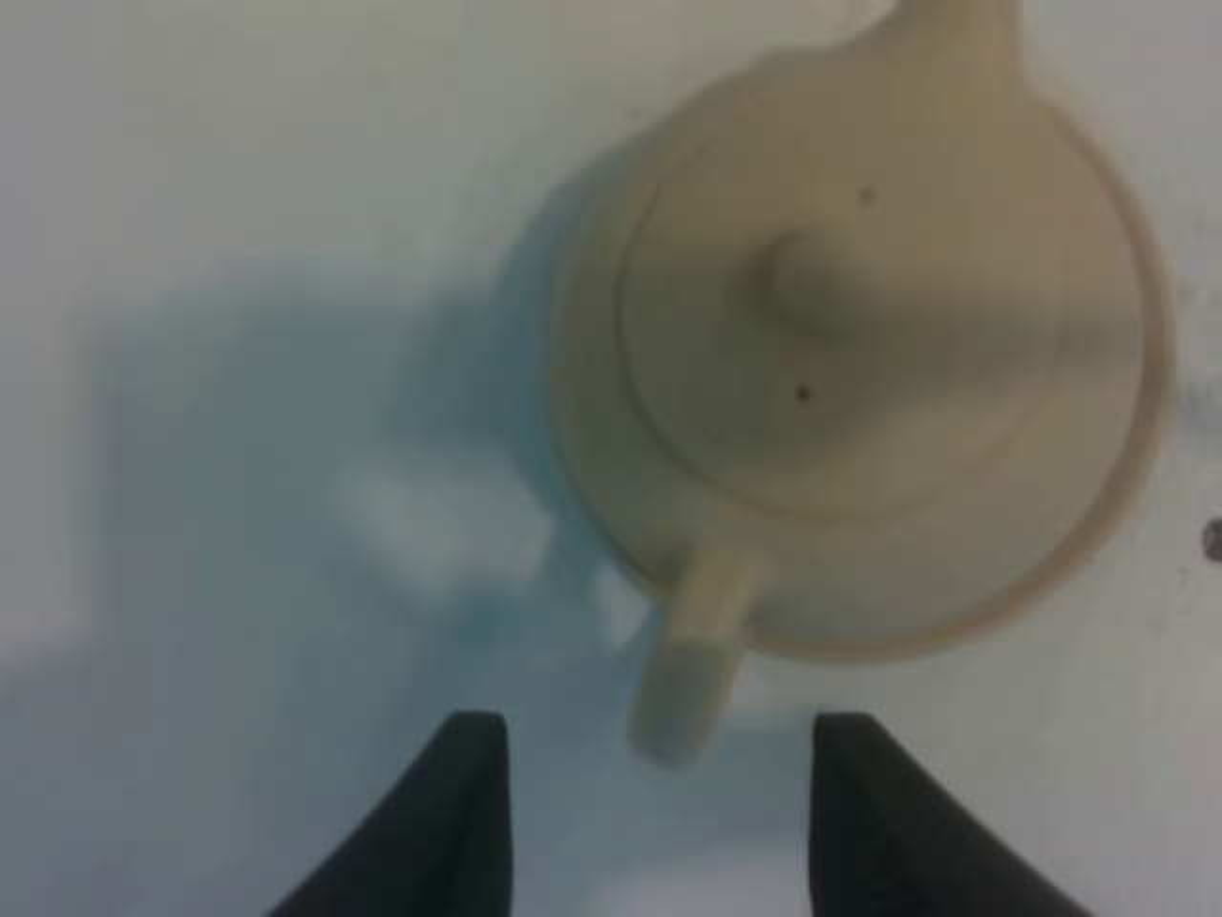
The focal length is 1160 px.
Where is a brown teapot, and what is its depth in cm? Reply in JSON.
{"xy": [869, 325], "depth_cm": 20.5}
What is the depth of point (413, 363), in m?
0.238
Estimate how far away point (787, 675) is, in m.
0.222
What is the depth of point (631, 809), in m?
0.226
